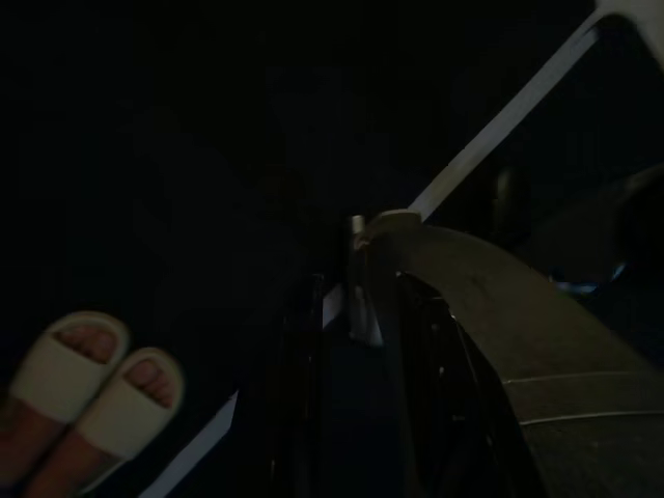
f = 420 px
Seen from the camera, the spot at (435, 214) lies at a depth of 25.5in.
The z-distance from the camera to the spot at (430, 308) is 3.9in.
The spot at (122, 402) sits 20.4in from the camera.
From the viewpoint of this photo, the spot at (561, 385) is 4.2in away.
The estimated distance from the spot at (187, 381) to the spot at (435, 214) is 16.9in.
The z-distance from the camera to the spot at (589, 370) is 4.5in.
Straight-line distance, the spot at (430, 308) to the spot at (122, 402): 21.2in.
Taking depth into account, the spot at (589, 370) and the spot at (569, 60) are 28.4in apart.
